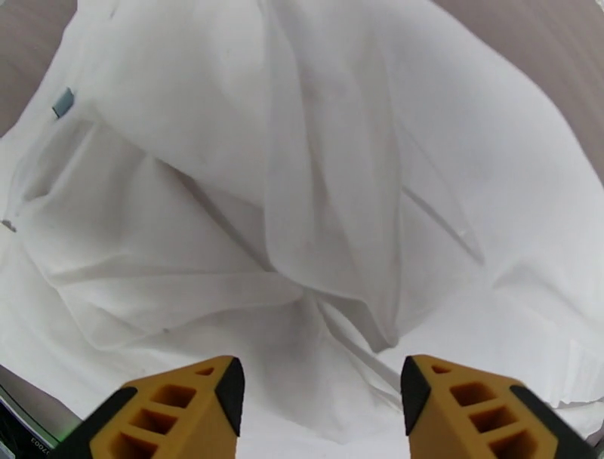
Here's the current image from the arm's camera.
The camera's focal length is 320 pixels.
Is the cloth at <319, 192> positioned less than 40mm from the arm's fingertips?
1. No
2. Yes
1. No
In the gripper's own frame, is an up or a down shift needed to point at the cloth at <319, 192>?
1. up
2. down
1. up
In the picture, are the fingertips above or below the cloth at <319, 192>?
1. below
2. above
1. below
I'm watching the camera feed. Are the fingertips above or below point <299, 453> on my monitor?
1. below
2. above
2. above
